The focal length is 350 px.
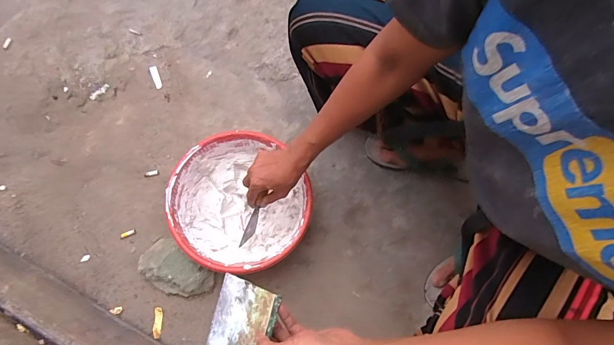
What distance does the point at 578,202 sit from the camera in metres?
0.245

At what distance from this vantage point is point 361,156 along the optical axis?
2.520 feet

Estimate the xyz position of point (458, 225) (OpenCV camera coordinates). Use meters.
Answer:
(0.315, 0.112, 0.740)

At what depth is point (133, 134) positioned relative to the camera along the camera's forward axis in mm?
775

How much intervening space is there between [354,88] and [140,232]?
1.691ft

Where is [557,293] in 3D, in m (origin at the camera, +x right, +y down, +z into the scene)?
(0.286, 0.139, 0.403)

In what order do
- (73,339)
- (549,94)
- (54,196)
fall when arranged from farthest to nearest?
(54,196), (73,339), (549,94)

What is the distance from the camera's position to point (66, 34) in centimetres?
86.6

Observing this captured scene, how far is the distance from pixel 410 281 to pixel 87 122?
2.555 feet

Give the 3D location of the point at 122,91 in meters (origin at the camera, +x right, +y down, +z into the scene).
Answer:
(-0.429, -0.186, 0.815)

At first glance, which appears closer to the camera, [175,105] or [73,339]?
[73,339]

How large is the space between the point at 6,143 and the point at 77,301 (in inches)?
16.44

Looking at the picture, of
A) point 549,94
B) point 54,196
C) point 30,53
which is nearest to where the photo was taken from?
point 549,94

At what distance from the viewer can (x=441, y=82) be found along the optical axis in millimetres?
533

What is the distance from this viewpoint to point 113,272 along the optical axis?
2.203 ft

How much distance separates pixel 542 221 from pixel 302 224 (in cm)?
40.1

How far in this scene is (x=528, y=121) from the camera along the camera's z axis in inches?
10.21

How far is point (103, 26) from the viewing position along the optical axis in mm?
875

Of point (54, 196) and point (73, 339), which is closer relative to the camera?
point (73, 339)

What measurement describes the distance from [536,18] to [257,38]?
73.1cm

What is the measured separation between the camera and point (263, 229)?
2.282 feet

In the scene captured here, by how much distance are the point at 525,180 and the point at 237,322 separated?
34.6 cm

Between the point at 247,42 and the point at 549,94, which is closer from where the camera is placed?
the point at 549,94
